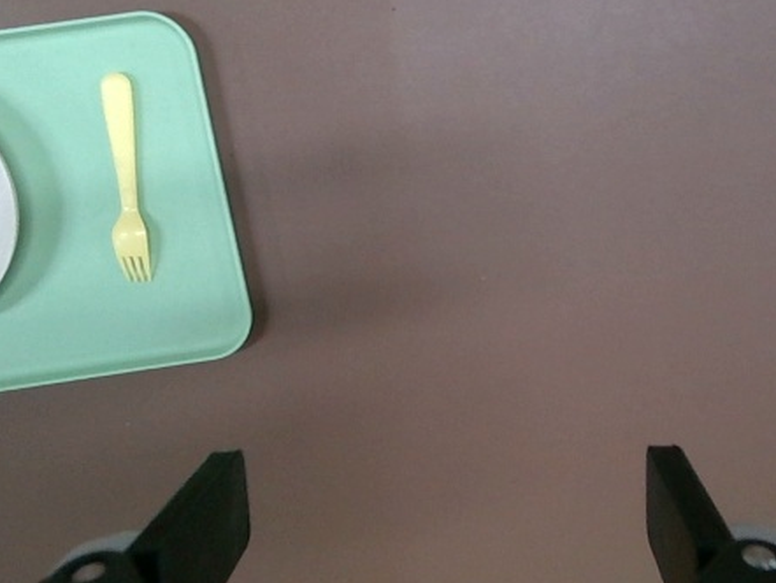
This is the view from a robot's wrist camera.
Relative to the gripper, the fork at (130, 237) is on the left.
